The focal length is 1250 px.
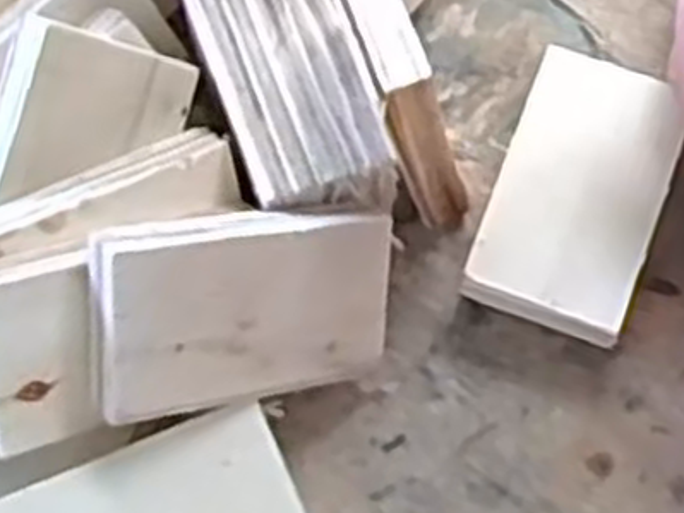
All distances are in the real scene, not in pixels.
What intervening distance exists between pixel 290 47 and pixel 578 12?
0.095m

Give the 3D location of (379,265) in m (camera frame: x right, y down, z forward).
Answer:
(0.009, 0.002, 0.298)

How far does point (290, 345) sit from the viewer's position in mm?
293

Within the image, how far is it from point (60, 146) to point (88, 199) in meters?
0.018

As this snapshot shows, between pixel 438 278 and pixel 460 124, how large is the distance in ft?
0.156

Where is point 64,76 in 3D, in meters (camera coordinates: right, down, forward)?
(-0.064, -0.041, 0.289)

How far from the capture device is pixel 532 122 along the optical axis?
0.325 meters

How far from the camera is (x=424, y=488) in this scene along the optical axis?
1.006 feet

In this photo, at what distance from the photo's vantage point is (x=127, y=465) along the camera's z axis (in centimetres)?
28.4

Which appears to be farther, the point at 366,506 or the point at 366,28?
the point at 366,506

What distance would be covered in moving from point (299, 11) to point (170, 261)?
7.9 centimetres

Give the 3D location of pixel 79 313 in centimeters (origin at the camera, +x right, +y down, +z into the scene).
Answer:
(-5.8, 1.3, 27.8)

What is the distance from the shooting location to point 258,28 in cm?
30.8

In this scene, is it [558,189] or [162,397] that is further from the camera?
[558,189]

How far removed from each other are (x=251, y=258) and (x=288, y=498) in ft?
0.188

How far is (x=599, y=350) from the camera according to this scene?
1.042 feet

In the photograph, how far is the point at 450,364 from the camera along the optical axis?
31.8cm

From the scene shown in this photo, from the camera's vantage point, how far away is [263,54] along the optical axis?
1.002 feet

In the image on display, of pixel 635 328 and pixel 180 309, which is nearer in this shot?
pixel 180 309

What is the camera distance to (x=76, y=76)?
0.954ft
